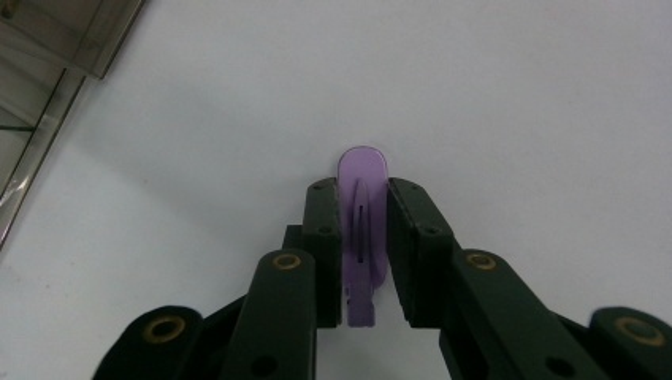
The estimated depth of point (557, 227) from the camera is 11.1cm.
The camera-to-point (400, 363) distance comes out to 11.5cm.
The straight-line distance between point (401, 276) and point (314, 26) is 7.8cm.
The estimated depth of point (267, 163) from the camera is 10.9cm.
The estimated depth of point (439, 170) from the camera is 10.9cm.
